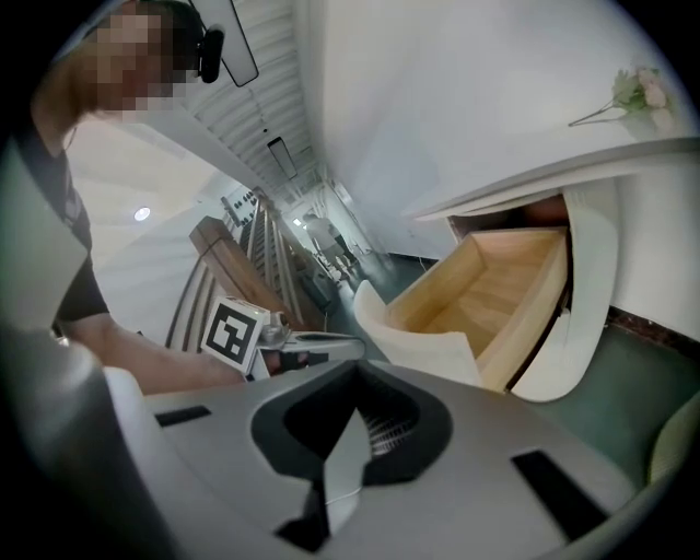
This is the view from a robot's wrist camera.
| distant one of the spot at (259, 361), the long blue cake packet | not in frame |
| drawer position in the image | (491, 284) |
